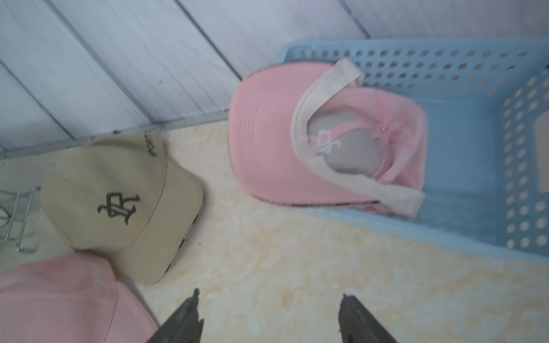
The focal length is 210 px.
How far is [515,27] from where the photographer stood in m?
0.27

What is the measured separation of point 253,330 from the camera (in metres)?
0.25

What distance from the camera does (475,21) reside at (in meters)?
0.26

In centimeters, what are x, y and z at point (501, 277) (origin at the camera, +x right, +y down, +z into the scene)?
(23.3, 10.2, 21.4)

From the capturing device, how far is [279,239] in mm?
280

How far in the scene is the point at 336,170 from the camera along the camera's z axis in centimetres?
24.6

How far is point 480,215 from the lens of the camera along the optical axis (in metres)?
0.24

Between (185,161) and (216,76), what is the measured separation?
144 millimetres

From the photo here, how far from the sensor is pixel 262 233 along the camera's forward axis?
288 millimetres

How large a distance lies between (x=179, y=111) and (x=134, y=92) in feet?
0.24

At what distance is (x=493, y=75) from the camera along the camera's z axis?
0.793 feet

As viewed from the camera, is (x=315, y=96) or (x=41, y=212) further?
(x=41, y=212)

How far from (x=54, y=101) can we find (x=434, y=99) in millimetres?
619

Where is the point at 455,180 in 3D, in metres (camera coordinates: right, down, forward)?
(0.215, 0.010, 0.251)

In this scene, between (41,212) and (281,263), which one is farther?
(41,212)

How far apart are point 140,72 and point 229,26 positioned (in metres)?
0.17

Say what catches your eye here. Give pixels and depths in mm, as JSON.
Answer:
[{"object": "blue basket", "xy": [482, 162], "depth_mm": 251}, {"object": "beige cap", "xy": [116, 201], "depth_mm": 272}]

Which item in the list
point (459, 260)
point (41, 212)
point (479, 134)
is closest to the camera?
point (459, 260)
